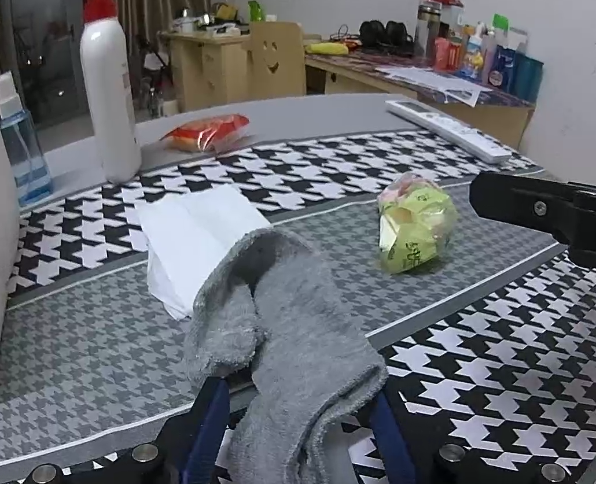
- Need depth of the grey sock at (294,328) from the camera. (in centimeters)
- 13.1 centimeters.
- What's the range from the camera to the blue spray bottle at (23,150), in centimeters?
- 24.4 centimeters.
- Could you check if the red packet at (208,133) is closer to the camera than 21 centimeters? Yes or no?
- No.
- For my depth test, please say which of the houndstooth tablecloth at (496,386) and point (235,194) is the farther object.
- Point (235,194).
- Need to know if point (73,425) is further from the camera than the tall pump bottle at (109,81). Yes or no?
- No.
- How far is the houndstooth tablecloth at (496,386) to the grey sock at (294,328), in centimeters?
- 10.6 centimeters.
